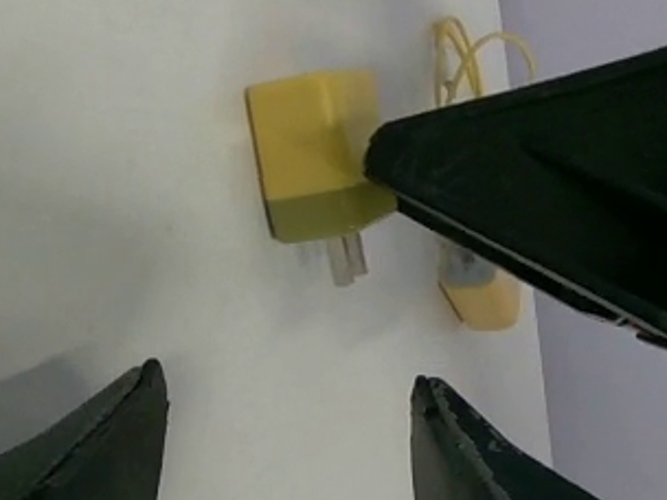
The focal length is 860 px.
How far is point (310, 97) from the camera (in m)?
0.227
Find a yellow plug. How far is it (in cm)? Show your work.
Pixel: (317, 119)
Endpoints: (307, 76), (335, 238)
Apparent size = sqrt((335 - 307)^2 + (238 - 76)^2) = 164 px
True size: about 4.4 cm
Depth = focal length * true size / apparent size = 860 * 4.4 / 164 = 23.1 cm
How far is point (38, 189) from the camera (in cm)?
15.6
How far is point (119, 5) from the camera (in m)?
0.183
